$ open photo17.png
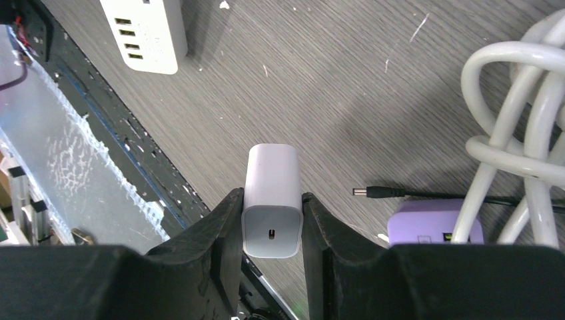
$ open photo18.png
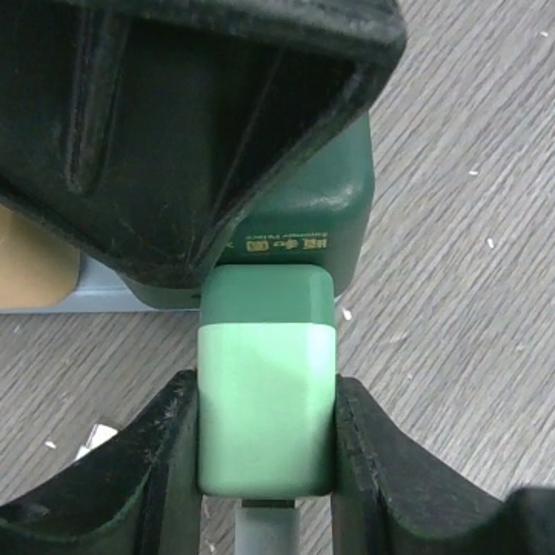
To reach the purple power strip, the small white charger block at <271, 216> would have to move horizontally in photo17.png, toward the right.
